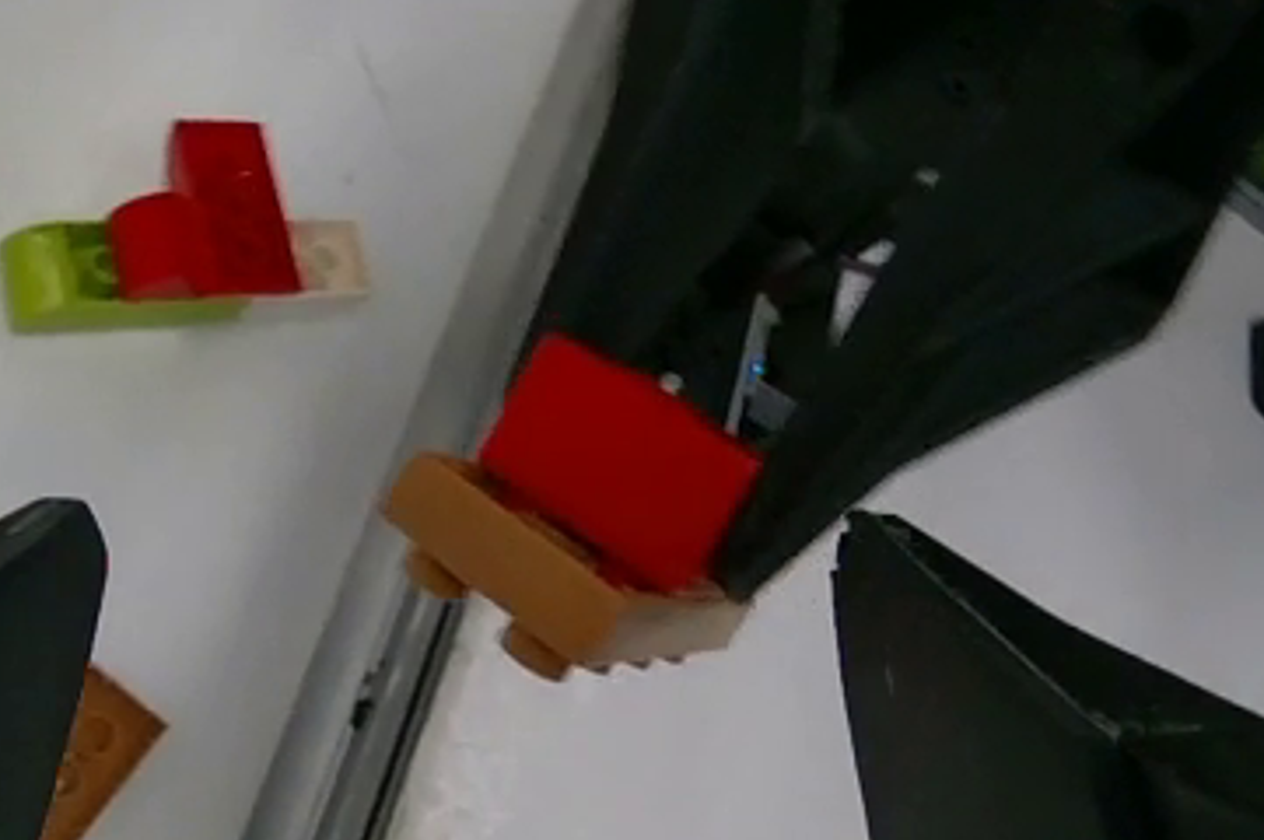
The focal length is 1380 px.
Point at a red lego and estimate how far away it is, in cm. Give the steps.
Pixel: (593, 446)
Edges: (505, 408), (727, 528)
Size in the image = √((727 − 505)² + (528 − 408)²) = 252 px
Real size ≈ 3.2 cm
Depth = focal length × real size / size in the image = 1380 × 3.2 / 252 = 17.5 cm
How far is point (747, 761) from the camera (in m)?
0.525
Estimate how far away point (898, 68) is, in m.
0.207
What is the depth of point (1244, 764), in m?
0.079
